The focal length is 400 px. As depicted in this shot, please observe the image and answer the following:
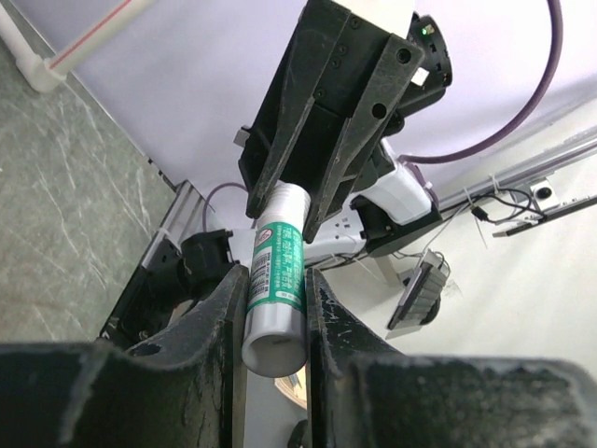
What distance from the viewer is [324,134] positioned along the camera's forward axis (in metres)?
0.232

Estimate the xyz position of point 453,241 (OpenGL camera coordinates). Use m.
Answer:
(0.439, -0.049, -1.136)

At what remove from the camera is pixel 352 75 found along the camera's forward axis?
225 millimetres

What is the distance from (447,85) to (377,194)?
0.189 m

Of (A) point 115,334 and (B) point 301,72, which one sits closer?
(B) point 301,72

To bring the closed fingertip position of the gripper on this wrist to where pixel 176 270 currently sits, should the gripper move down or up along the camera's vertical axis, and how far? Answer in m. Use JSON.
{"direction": "down", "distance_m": 0.049}

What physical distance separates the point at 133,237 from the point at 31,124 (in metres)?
0.207

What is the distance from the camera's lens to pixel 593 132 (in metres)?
0.746

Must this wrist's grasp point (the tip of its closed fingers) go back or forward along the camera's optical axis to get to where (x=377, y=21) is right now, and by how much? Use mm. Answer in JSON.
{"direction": "forward", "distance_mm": 71}

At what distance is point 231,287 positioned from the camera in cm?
11.8

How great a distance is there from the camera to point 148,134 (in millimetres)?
779

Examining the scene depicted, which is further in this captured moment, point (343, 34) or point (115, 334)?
point (115, 334)

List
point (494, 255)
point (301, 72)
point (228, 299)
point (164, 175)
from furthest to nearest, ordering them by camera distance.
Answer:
point (494, 255) > point (164, 175) > point (301, 72) > point (228, 299)

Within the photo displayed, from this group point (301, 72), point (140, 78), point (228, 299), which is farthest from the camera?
point (140, 78)

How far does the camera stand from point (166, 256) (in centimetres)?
67.1

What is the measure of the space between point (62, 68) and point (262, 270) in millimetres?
576

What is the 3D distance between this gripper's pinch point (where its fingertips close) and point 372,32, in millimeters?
147

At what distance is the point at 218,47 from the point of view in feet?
2.254

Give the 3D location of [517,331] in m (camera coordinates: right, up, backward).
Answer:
(0.767, -0.378, -1.400)

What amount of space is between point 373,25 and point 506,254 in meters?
1.130

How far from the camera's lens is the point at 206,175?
837 millimetres

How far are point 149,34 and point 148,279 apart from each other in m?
0.413

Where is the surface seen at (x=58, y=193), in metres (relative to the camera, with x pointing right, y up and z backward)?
(-0.321, 0.040, -0.535)

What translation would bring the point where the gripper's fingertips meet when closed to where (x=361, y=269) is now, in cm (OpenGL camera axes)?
(18.9, -11.3, -102.3)

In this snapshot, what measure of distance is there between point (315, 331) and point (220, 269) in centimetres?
47.1

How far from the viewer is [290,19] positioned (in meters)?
0.657

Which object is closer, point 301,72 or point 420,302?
point 301,72
